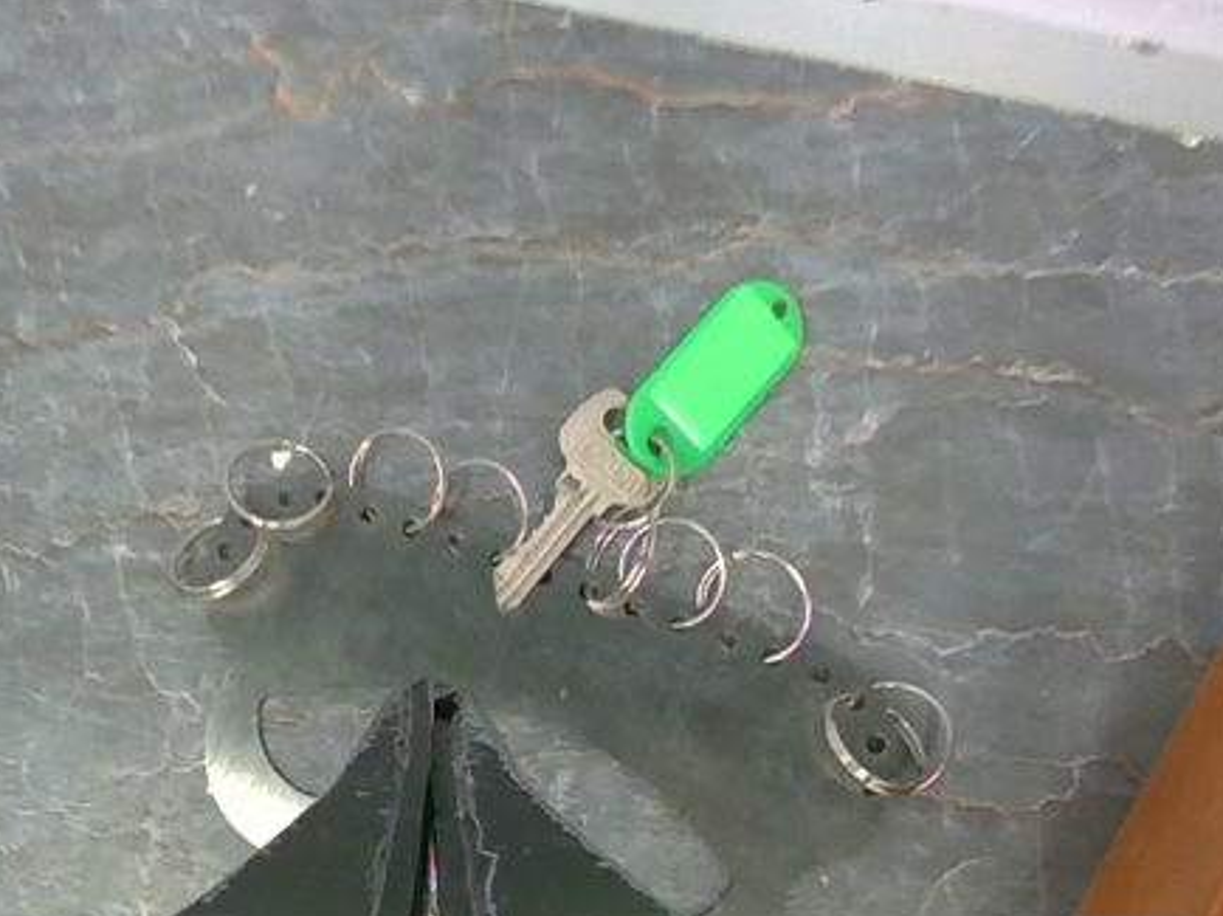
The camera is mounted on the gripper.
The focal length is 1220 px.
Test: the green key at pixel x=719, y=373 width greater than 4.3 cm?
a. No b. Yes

a

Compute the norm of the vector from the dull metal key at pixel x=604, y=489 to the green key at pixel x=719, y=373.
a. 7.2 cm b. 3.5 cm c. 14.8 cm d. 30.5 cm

b

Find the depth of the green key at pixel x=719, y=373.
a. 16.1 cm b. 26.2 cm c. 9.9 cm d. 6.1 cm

b

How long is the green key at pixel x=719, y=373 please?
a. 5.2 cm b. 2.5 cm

a

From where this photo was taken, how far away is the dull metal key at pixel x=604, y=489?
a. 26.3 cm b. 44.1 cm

a

